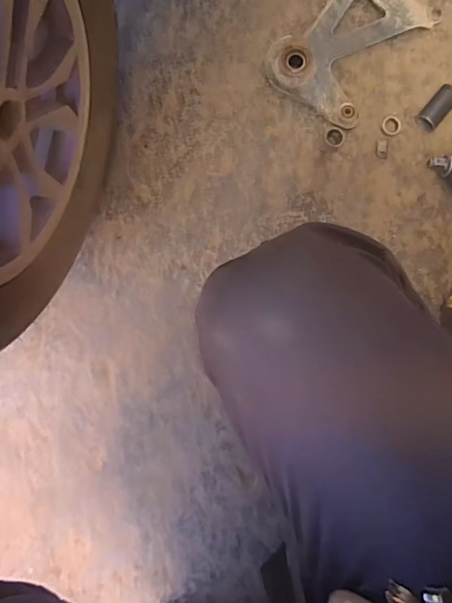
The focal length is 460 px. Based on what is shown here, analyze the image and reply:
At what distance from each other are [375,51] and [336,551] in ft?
1.886

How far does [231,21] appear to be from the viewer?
1.872 ft

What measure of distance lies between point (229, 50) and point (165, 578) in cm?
68.2

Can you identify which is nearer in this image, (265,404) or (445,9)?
(265,404)

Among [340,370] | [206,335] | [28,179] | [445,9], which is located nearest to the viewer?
[340,370]

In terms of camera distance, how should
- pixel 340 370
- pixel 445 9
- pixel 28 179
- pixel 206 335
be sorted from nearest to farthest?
pixel 340 370 < pixel 206 335 < pixel 28 179 < pixel 445 9

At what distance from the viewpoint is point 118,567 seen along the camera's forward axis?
2.061ft

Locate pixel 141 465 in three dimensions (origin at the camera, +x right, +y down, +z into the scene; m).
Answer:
(-0.105, 0.202, 0.614)

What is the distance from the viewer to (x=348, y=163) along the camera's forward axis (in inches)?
23.11

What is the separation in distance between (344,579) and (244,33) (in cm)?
59.7

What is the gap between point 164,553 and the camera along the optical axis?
0.625m

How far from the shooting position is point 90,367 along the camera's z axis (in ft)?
1.979

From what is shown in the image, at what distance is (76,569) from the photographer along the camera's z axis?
624 millimetres

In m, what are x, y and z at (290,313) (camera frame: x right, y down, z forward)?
(0.041, 0.006, 0.290)

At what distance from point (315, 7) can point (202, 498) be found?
66.4cm

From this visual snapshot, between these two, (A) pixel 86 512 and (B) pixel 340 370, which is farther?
(A) pixel 86 512

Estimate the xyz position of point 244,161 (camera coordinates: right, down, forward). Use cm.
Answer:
(2.4, -18.5, 58.4)

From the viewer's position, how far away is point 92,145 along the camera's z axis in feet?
1.661

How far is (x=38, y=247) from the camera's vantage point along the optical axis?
17.61 inches

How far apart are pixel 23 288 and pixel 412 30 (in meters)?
0.577

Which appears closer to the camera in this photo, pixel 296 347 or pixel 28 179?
pixel 296 347

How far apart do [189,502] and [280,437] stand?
0.370m

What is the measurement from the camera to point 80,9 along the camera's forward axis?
0.403 metres
